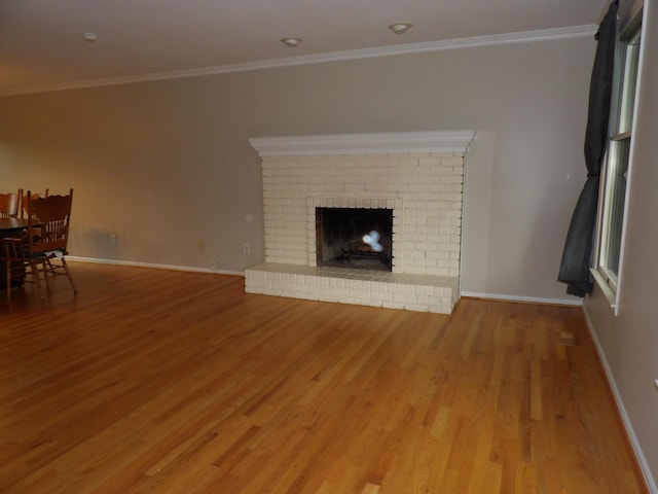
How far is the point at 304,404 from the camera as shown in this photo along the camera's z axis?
2.29 metres

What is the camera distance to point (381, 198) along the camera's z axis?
4.18 metres

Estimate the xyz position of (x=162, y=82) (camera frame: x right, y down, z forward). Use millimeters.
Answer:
(-1903, -1880, 5086)

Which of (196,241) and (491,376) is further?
(196,241)

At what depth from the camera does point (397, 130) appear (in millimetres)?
4164

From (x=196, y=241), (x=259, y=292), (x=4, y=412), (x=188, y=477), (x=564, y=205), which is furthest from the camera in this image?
(x=196, y=241)

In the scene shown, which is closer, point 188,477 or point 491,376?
point 188,477

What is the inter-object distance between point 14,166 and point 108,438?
574 centimetres

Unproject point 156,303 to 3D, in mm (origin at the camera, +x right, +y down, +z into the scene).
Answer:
(-1598, 520, 4117)

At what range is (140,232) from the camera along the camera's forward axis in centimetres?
559

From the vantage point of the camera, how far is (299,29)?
11.5ft

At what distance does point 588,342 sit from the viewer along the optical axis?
3.07 meters

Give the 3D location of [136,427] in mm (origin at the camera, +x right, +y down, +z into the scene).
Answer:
(-907, 849, 2088)

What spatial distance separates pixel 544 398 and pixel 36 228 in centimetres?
448

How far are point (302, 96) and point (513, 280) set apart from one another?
2.70 meters

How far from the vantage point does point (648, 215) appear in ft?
6.32

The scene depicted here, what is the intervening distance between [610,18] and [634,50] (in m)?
0.27

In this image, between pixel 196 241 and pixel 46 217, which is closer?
pixel 46 217

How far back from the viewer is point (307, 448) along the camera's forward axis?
1936 mm

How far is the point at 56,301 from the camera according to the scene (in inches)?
164

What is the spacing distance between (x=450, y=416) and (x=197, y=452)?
46.9 inches

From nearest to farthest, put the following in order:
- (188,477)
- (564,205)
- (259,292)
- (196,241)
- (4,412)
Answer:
(188,477) < (4,412) < (564,205) < (259,292) < (196,241)

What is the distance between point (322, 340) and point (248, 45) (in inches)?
105
